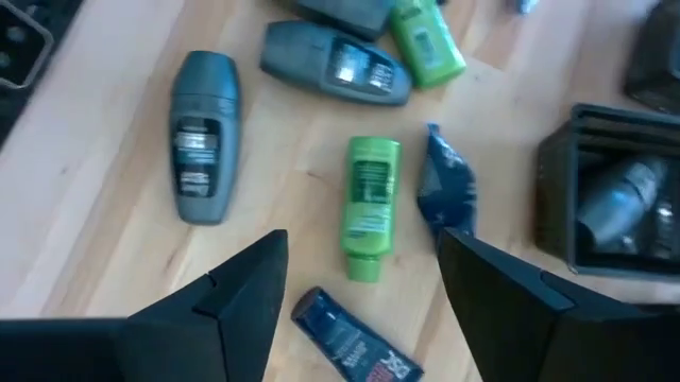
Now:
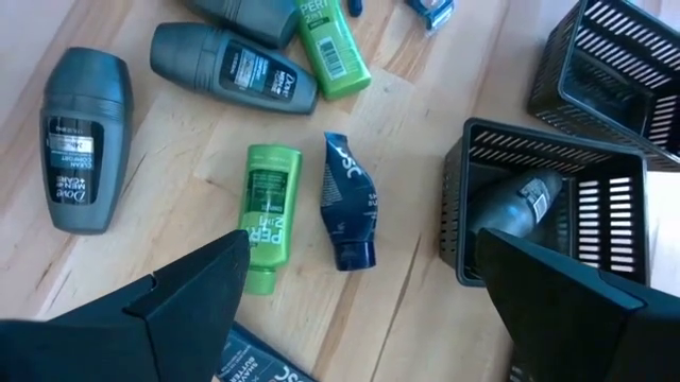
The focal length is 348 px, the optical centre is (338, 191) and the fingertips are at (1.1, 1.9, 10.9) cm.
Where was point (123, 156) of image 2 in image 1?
[236, 151]
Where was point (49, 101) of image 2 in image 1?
[176, 102]
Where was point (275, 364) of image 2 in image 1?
[381, 349]
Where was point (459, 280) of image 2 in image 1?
[570, 269]
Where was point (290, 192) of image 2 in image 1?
[392, 183]
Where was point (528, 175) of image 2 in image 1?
[631, 161]
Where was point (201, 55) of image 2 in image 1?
[308, 52]
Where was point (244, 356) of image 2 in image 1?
[355, 340]
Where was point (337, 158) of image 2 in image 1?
[439, 149]
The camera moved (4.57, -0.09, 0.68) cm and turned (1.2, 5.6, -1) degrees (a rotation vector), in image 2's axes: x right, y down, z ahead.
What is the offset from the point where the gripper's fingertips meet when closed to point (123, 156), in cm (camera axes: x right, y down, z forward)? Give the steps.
Same point in image 1: (236, 151)
Lens distortion: small
Without the rotation = (236, 151) rotated by (-1.2, -5.6, 1) degrees = (199, 155)
Parallax in x = 199 - 123 = 76 px
Pixels from centre = 199 - 338 = -139 px
Depth = (focal length × move right - pixels from centre × move ahead) / parallax = (348 × 4.57 - (-139) × 0.68) / 76 = (1590.36 - (-94.52)) / 76 = 1684.88 / 76 = 22.2 cm
Right of the camera = (x - centre x) × depth / focal length = (123 - 338) × 22.2 / 348 = -13.7 cm
Down from the camera = (y - centre y) × depth / focal length = (156 - 191) × 22.2 / 348 = -2.2 cm
From the fingertips = (right, down, depth) - fingertips = (-13.7, -2.2, 22.2) - (1.1, 1.9, 10.9) = (-14.8, -4.1, 11.3) cm
If I closed now, would that point be between the fingertips? no
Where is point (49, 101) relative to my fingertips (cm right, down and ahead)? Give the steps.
Same point in image 1: (176, 102)
Lens distortion: small
Without the rotation = (176, 102) rotated by (-1.2, -5.6, 1) degrees = (135, 102)
Parallax in x = 135 - 49 = 86 px
Pixels from centre = 135 - 338 = -203 px
Depth = (focal length × move right - pixels from centre × move ahead) / parallax = (348 × 4.57 - (-203) × 0.68) / 86 = (1590.36 - (-138.04)) / 86 = 1728.4 / 86 = 20.1 cm
Right of the camera ≈ -16.9 cm
Down from the camera ≈ -5.3 cm
From the fingertips = (right, down, depth) - fingertips = (-16.9, -5.3, 20.1) - (1.1, 1.9, 10.9) = (-18.0, -7.2, 9.2) cm
If I closed now, would that point be between the fingertips? no
